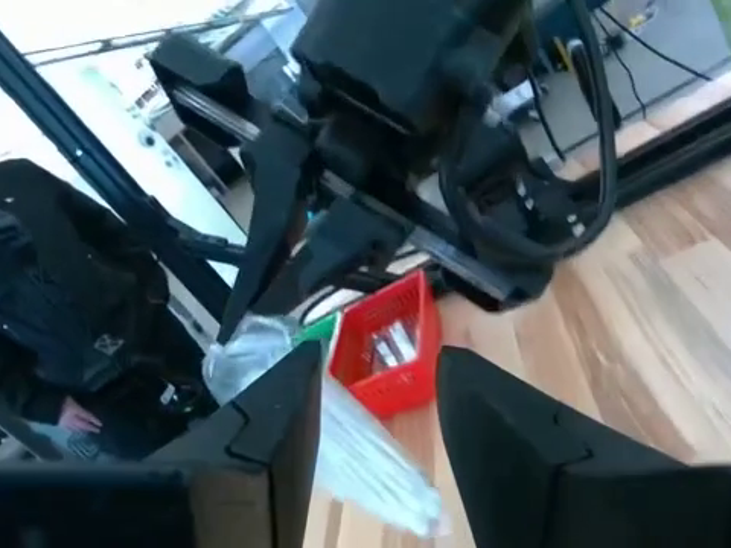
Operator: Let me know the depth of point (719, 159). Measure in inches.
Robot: 19.2 in
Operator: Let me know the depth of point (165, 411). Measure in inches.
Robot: 29.8 in
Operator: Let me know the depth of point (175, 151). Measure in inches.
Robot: 168.4 in
